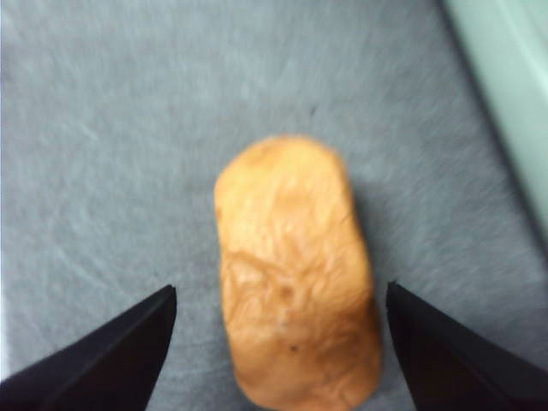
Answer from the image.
<question>What's the left-right separation from the fingertips to the potato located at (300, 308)?</question>
<answer>5mm to the right</answer>
<question>How far away does the potato sit from the point where this was shot?</question>
<answer>113mm</answer>
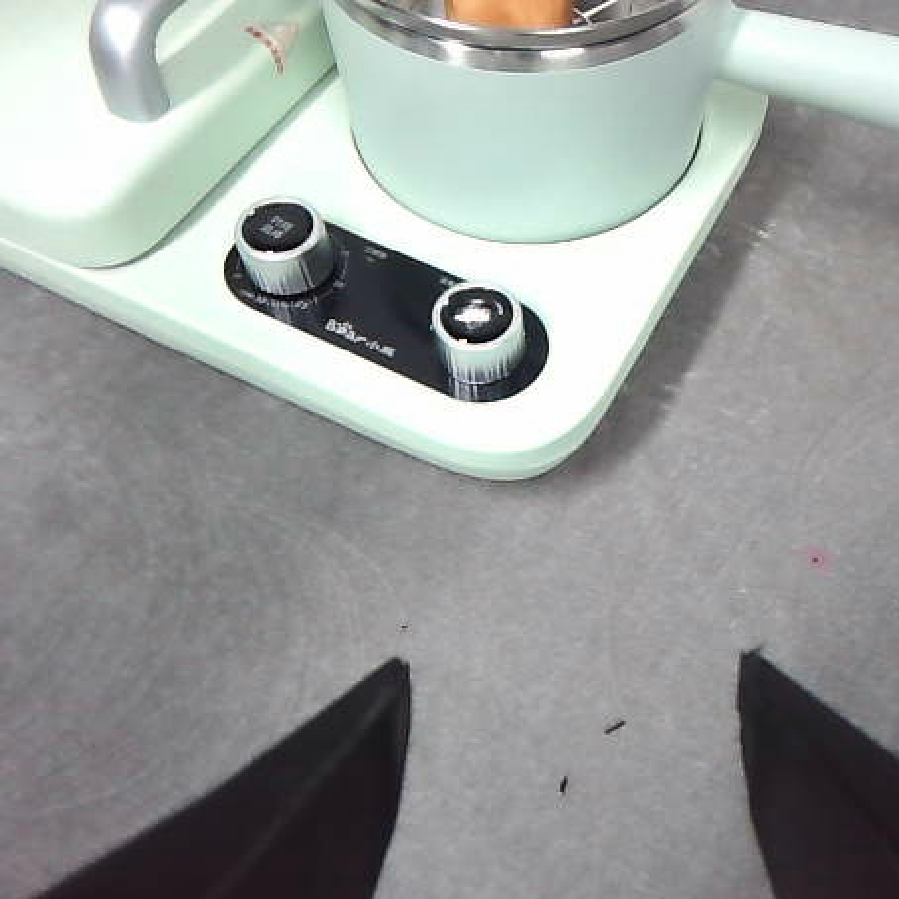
<question>What's the left-right separation from the fingertips to the small mint-green steamer?</question>
<answer>24mm to the left</answer>
<question>How far away does the small mint-green steamer sit from the point where this was shot?</question>
<answer>317mm</answer>
